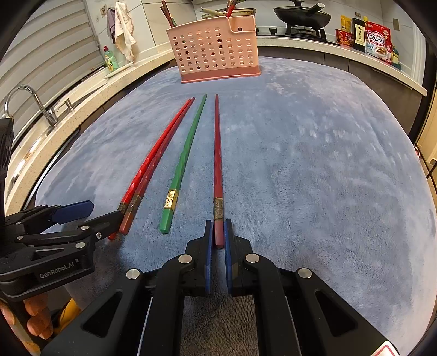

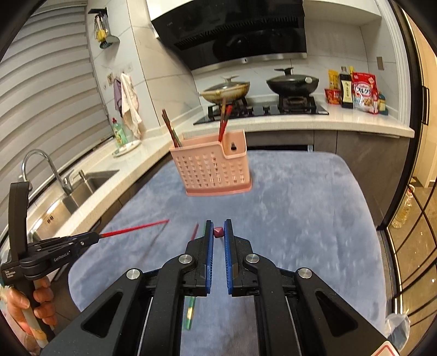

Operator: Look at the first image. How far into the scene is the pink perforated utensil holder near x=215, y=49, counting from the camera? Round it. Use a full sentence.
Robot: The estimated depth of the pink perforated utensil holder near x=215, y=49 from the camera is 0.27 m.
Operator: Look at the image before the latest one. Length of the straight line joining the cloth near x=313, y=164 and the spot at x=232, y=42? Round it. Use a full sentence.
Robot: Measured point to point, the cloth near x=313, y=164 and the spot at x=232, y=42 are 0.29 m apart.
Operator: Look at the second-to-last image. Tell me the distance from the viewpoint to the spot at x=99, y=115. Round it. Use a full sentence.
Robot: The spot at x=99, y=115 appears at a camera distance of 0.40 m.
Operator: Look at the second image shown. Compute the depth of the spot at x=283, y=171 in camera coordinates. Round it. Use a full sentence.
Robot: The camera is separated from the spot at x=283, y=171 by 0.47 m.
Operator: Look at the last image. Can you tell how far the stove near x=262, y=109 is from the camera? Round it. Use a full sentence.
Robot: The distance from the camera to the stove near x=262, y=109 is 0.89 m.
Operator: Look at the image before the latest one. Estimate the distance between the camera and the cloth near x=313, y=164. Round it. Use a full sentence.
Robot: From where the picture was taken, the cloth near x=313, y=164 is about 0.14 m away.
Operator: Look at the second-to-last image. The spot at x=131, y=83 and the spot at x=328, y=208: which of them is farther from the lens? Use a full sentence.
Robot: As for the spot at x=131, y=83 and the spot at x=328, y=208, the farther away is the spot at x=131, y=83.
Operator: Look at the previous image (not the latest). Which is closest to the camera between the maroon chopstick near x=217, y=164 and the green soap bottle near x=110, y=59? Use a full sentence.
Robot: Of the two, the maroon chopstick near x=217, y=164 and the green soap bottle near x=110, y=59, the one nearest the camera is the maroon chopstick.
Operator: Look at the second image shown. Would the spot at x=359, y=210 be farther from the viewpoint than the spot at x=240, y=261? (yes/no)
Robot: Yes
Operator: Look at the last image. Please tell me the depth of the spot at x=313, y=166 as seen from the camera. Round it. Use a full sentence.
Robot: The z-distance from the camera to the spot at x=313, y=166 is 0.46 m.
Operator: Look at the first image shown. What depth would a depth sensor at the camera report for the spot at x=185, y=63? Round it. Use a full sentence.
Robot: The distance from the camera to the spot at x=185, y=63 is 0.30 m.
